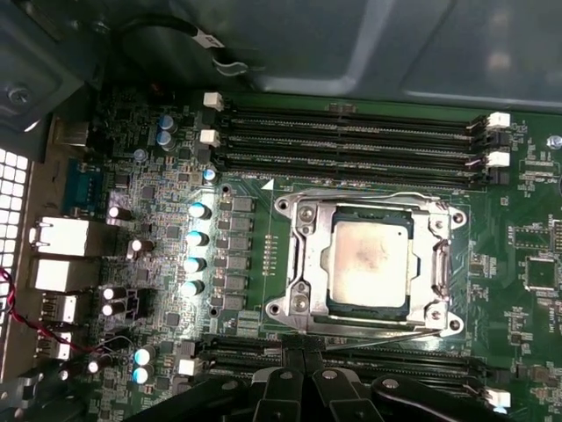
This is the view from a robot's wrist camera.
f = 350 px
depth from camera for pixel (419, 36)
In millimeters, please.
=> Approximately 139 mm
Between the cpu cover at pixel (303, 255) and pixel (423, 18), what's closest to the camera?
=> Pixel (423, 18)
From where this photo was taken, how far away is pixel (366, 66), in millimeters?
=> Approximately 166 mm
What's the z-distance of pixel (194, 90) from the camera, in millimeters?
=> Approximately 199 mm
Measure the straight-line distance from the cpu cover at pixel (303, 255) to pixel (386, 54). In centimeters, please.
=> Approximately 10.2 cm
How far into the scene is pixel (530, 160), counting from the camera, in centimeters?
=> Approximately 18.8 cm
